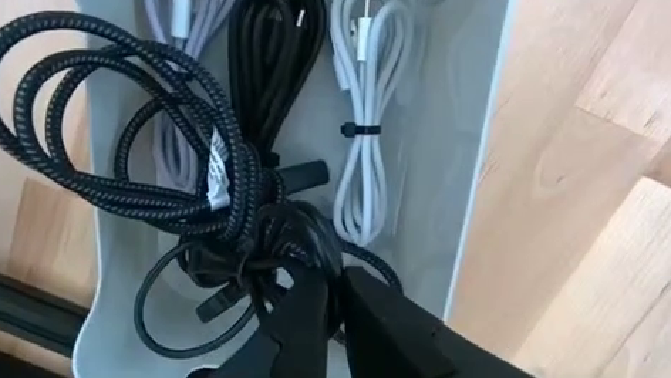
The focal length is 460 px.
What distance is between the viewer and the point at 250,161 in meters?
0.17

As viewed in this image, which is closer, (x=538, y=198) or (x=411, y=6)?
(x=411, y=6)

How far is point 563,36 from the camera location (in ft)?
0.70

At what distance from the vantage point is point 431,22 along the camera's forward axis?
8.29 inches

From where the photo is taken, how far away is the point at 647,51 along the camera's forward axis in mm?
216

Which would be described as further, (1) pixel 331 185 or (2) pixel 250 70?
(1) pixel 331 185

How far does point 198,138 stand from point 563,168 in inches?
6.65

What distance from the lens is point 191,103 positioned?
168mm

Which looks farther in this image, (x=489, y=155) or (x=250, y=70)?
(x=489, y=155)

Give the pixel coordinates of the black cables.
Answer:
[252, 220]

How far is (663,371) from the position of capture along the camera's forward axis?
0.26 metres

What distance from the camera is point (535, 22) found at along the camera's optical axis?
0.695ft

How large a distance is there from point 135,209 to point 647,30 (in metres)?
0.22

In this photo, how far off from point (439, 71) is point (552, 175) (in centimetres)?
7.6

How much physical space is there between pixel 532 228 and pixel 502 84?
72 millimetres

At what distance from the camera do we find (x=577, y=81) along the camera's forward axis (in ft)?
0.72

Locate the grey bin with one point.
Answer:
(472, 171)

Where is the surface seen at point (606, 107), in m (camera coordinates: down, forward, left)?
(-0.036, 0.222, -0.121)

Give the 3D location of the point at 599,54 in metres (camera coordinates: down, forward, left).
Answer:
(-0.058, 0.216, -0.114)
